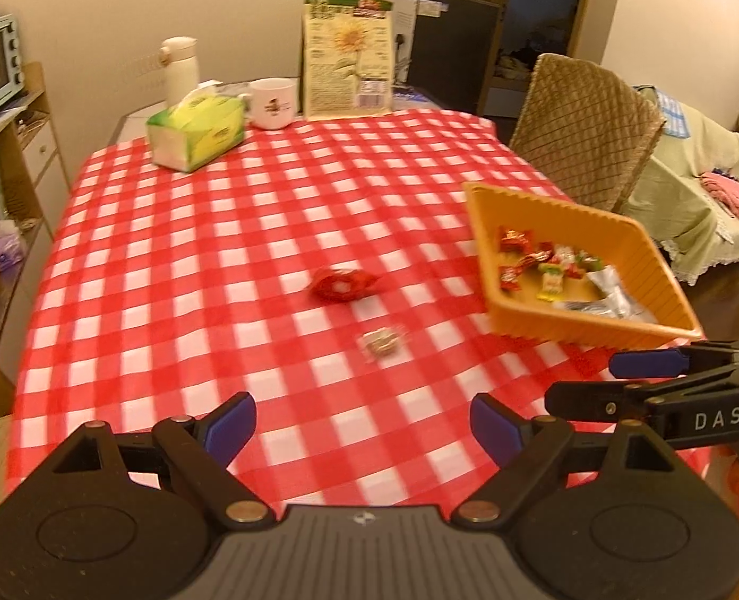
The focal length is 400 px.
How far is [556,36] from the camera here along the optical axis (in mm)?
3291

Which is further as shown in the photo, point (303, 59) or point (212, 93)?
point (303, 59)

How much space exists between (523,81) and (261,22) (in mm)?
2823

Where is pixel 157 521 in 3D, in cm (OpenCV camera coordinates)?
(-3.5, 3.7, 5.1)

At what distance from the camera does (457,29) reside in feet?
3.302

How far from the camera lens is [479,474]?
0.274 m

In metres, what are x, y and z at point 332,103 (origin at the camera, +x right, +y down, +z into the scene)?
(-0.072, -0.384, 0.705)

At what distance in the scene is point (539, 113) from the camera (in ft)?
3.312

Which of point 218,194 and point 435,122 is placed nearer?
point 218,194

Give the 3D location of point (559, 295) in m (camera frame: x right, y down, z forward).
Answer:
(0.218, -0.005, 0.419)

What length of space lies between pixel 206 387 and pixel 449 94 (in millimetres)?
1214

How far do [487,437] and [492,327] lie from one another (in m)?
0.263

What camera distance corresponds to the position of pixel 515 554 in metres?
0.049

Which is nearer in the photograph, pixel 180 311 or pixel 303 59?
pixel 180 311

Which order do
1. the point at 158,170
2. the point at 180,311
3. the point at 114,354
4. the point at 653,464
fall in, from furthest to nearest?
the point at 158,170
the point at 180,311
the point at 114,354
the point at 653,464

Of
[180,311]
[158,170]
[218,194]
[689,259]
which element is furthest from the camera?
[689,259]

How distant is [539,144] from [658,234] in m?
1.187

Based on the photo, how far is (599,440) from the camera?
0.084 m

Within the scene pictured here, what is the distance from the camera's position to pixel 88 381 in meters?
0.280

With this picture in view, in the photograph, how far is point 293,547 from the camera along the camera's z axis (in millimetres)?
51

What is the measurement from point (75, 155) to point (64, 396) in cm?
133.1

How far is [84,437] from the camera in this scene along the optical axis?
74mm

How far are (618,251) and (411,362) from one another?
1.185 ft
